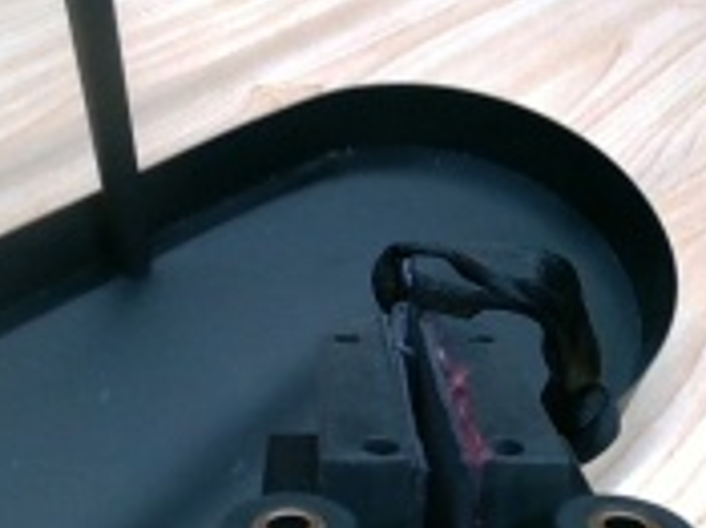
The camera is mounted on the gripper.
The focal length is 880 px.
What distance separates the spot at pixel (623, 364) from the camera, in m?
In camera coordinates, the spot at pixel (623, 364) has a depth of 0.284 m.
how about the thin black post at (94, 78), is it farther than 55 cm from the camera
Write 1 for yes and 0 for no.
0
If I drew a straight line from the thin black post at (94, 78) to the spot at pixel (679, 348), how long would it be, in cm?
Measured in 3D, the distance from the thin black post at (94, 78) to the spot at pixel (679, 348) is 20.3 cm.
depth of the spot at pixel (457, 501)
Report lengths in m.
From the lens, the spot at pixel (457, 501) is about 0.079 m away.
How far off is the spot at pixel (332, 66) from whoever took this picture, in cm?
The estimated depth of the spot at pixel (332, 66) from the camera is 38.8 cm.
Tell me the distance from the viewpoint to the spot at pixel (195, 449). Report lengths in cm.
The spot at pixel (195, 449) has a depth from the camera of 25.3 cm.
